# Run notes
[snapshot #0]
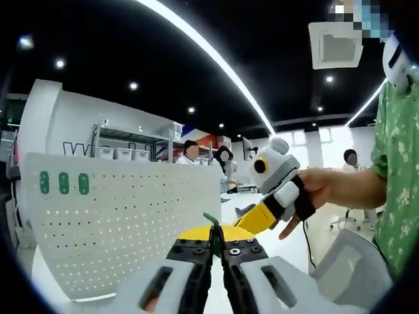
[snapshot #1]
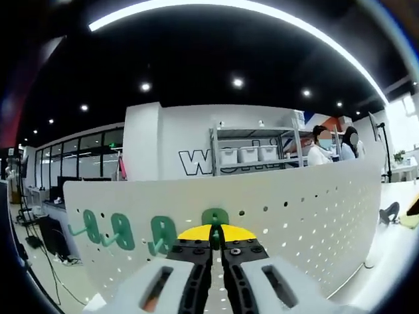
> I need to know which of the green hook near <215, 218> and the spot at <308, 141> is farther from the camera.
the spot at <308, 141>
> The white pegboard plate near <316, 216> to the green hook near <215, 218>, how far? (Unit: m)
0.13 metres
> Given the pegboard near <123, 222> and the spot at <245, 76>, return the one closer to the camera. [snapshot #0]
the pegboard near <123, 222>
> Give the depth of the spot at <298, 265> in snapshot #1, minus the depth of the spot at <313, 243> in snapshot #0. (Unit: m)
-1.10 metres
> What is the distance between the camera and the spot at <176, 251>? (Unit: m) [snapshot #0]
0.06 metres
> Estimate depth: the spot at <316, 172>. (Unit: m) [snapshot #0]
0.18 metres
